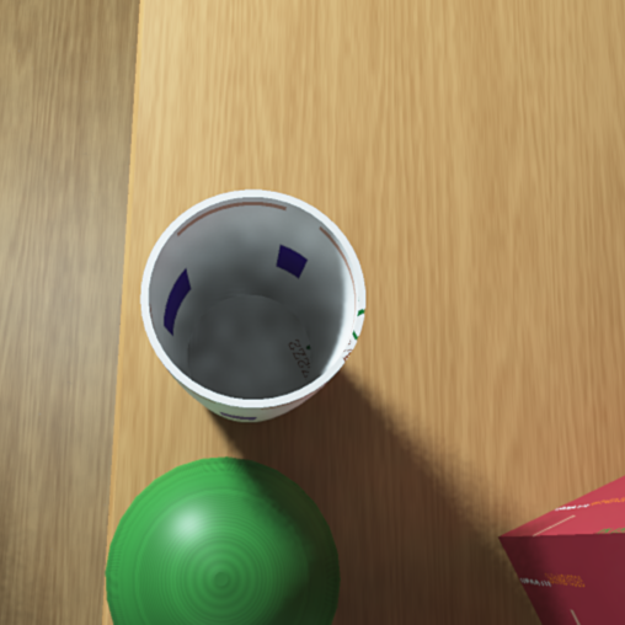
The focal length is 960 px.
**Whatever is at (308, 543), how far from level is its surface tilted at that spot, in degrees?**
49

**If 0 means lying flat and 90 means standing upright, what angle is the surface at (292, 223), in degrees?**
87

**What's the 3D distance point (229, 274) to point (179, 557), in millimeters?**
94

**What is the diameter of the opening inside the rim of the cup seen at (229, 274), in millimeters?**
53

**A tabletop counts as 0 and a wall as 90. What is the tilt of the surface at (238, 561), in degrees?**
10

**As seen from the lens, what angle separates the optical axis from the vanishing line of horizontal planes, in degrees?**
76

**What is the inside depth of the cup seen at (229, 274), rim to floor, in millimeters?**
77

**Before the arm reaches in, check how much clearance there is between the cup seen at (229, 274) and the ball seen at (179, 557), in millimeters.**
11

